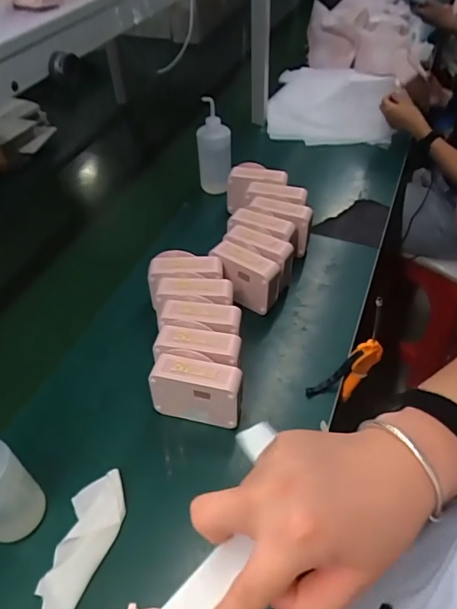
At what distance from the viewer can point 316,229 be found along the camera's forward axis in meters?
0.991

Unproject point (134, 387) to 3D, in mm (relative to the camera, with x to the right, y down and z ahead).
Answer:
(-137, 121, 684)

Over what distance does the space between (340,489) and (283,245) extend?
606 mm

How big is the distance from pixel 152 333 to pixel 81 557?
311mm

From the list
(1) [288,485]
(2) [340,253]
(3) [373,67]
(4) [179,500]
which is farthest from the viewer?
(3) [373,67]

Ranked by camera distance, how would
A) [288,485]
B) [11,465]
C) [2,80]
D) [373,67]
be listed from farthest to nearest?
[373,67]
[2,80]
[11,465]
[288,485]

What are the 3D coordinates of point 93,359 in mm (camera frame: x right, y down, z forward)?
(-219, 89, 764)

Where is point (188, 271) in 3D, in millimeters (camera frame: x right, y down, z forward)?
(-67, -55, 777)

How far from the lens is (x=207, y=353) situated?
26.17 inches

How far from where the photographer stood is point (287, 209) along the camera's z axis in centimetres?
89.0

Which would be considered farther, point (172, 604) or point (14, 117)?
point (14, 117)

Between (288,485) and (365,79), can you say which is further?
(365,79)

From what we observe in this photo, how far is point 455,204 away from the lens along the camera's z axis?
1190mm

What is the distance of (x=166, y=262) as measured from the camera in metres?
0.790

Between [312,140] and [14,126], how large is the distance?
0.809 metres

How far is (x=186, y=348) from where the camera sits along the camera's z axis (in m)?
0.668

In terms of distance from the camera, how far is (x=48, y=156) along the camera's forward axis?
1.300 metres

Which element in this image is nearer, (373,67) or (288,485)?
(288,485)

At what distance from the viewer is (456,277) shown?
1.250 meters

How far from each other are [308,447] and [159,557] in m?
0.412

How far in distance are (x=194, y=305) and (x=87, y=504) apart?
1.017 ft

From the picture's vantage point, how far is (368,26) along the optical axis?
4.725ft

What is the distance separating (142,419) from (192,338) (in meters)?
0.138
